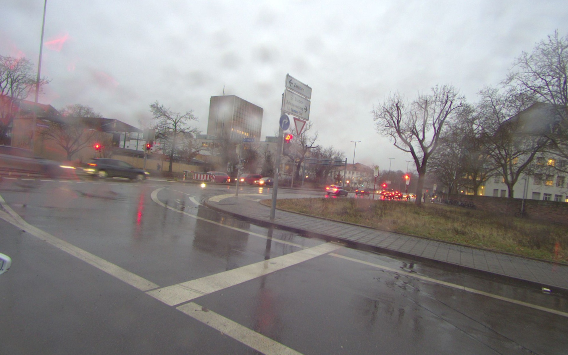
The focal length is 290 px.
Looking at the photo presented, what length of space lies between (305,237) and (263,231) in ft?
4.29

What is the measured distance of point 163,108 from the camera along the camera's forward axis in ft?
172

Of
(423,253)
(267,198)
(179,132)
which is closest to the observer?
(423,253)

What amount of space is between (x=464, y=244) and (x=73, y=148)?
48.7 metres

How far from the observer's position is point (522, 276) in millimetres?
6752

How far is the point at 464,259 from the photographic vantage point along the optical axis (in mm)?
7757

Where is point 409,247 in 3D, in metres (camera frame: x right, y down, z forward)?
(3.57, 1.73, 8.41)

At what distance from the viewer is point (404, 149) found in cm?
2650

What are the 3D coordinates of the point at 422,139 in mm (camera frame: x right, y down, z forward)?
(12025, -3883, 25520)

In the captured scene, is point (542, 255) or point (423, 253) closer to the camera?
point (423, 253)

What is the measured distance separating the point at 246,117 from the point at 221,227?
439cm

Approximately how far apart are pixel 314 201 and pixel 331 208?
9.63 feet

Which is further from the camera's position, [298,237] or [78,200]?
[78,200]

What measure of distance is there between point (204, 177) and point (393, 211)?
70.0ft

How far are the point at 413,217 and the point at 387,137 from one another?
47.7ft

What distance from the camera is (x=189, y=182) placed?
29089mm

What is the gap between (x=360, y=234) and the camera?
9.84m

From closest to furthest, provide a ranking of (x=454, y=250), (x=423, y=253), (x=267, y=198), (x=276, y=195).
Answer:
1. (x=423, y=253)
2. (x=454, y=250)
3. (x=267, y=198)
4. (x=276, y=195)

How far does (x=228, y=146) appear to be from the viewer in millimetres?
68826

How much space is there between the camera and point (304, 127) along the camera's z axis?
1169 cm

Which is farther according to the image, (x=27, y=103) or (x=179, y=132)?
(x=179, y=132)

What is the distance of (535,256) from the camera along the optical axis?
8.79m

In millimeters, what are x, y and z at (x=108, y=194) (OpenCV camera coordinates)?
(-7554, 379, 12437)
